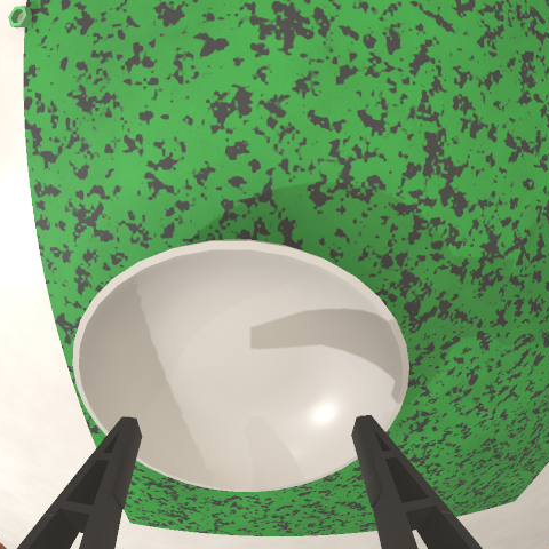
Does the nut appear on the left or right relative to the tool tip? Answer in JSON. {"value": "left"}
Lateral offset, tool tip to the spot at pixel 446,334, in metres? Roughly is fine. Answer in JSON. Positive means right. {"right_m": 0.11}
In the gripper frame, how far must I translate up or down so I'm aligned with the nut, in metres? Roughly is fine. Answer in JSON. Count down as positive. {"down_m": -0.17}
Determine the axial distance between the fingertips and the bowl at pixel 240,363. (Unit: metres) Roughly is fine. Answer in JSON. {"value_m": 0.05}
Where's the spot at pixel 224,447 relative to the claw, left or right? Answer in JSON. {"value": "left"}
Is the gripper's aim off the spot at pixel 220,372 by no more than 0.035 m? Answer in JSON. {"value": true}
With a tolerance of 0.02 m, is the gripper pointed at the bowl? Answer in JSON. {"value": true}
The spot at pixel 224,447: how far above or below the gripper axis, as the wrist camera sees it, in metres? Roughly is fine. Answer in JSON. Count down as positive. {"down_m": 0.06}
